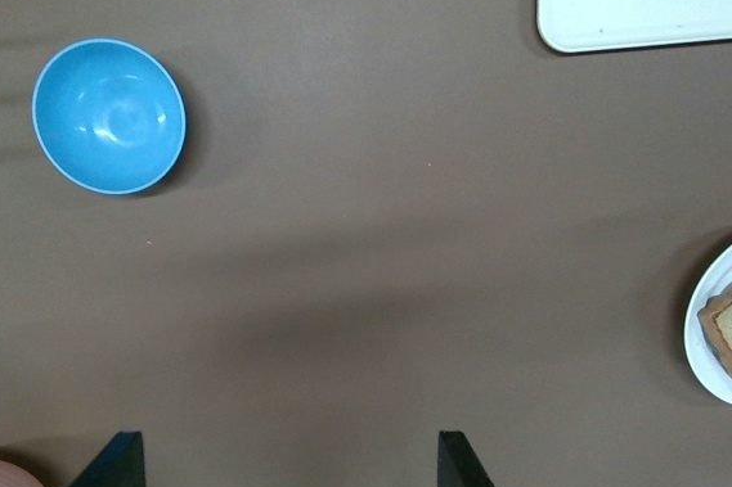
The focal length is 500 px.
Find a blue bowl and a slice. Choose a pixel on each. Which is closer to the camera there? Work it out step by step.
Blue bowl: at (107, 106), depth ≈ 48.3 cm
Slice: at (713, 318), depth ≈ 53.4 cm
Compare the depths: 48.3 < 53.4
Closer: blue bowl
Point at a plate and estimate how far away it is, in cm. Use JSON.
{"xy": [708, 369], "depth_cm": 56.3}
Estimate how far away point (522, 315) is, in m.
0.563
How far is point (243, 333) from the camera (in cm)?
55.7
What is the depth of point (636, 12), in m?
0.489
